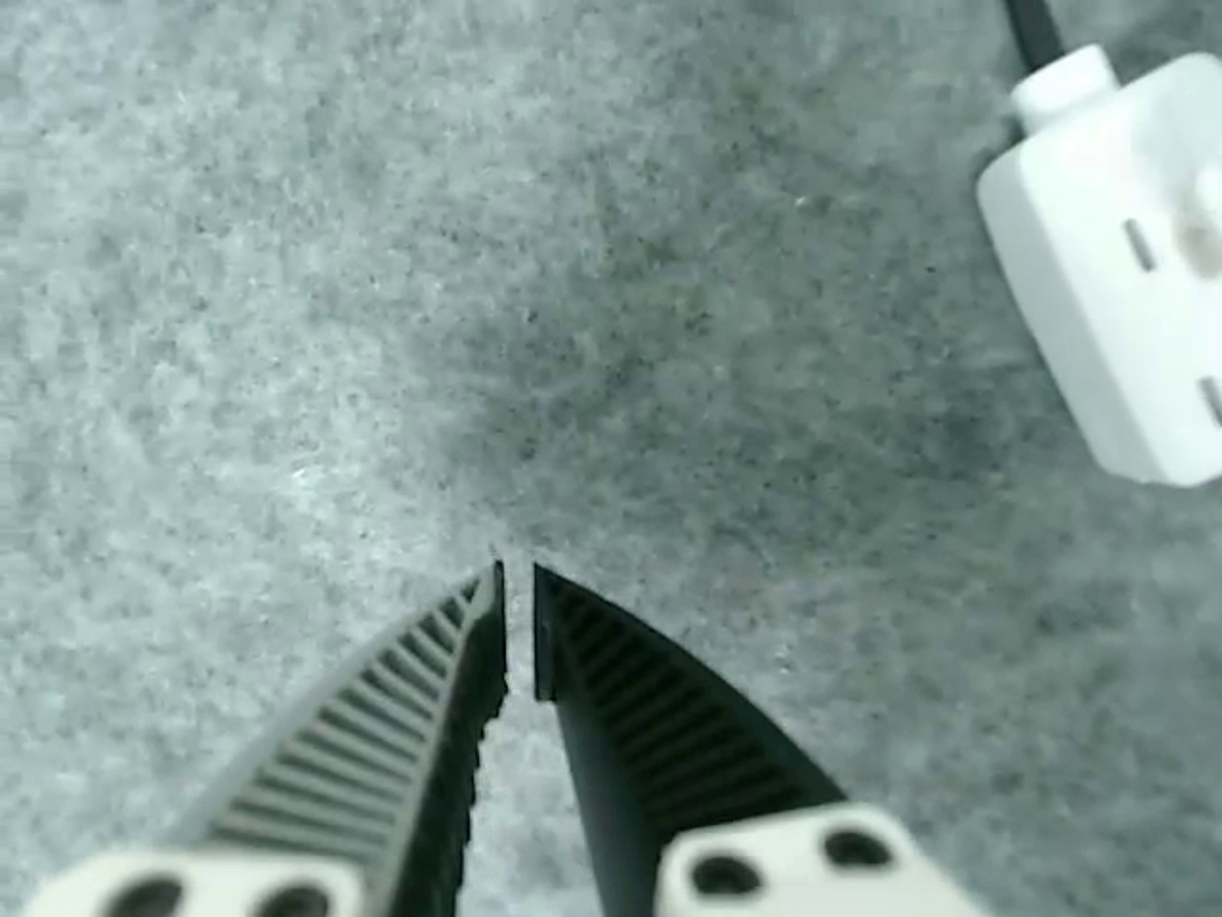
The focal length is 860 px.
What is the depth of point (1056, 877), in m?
0.134
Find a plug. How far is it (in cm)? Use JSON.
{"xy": [1100, 209], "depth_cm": 10.7}
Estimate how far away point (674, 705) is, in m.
0.090
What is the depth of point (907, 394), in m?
0.128
